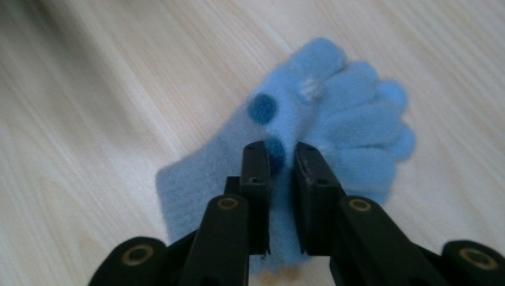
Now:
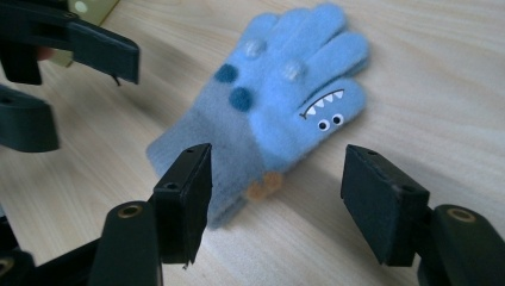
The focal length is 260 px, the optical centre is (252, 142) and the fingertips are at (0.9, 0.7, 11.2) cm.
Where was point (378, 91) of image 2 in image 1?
[403, 184]
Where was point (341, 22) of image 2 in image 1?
[402, 104]
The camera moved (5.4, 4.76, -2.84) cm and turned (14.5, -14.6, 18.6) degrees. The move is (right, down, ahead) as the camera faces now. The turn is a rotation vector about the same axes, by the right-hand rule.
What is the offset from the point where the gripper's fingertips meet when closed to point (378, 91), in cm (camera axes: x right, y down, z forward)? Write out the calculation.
Same point in image 1: (403, 184)
Lens distortion: small
With the camera's turn undone = (403, 184) rotated by (-14.5, 14.6, -18.6) degrees = (543, 193)
Shift in x = 543 − 378 = 165 px
Pixels from centre = 543 − 252 = 291 px
Depth = (focal length × move right − pixels from centre × move ahead) / shift = (260 × 5.4 − 291 × (-2.84)) / 165 = (1404 − (-826.44)) / 165 = 2230.44 / 165 = 13.5 cm
Right of the camera = (x − centre x) × depth / focal length = (378 − 252) × 13.5 / 260 = 6.5 cm
Down from the camera = (y − centre y) × depth / focal length = (91 − 142) × 13.5 / 260 = -2.6 cm
Offset = (right, down, depth) − fingertips = (6.5, -2.6, 13.5) − (0.9, 0.7, 11.2) = (5.6, -3.3, 2.3) cm
Is that point where the fingertips would close? no
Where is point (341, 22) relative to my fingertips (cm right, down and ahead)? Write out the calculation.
Same point in image 1: (402, 104)
Lens distortion: small
With the camera's turn undone = (402, 104) rotated by (-14.5, 14.6, -18.6) degrees = (486, 103)
Shift in x = 486 − 341 = 145 px
Pixels from centre = 486 − 252 = 234 px
Depth = (focal length × move right − pixels from centre × move ahead) / shift = (260 × 5.4 − 234 × (-2.84)) / 145 = (1404 − (-664.56)) / 145 = 2068.56 / 145 = 14.3 cm
Right of the camera ≈ 4.9 cm
Down from the camera ≈ -6.7 cm
Offset = (right, down, depth) − fingertips = (4.9, -6.7, 14.3) − (0.9, 0.7, 11.2) = (4.0, -7.4, 3.1) cm
Is that point where the fingertips would close? no
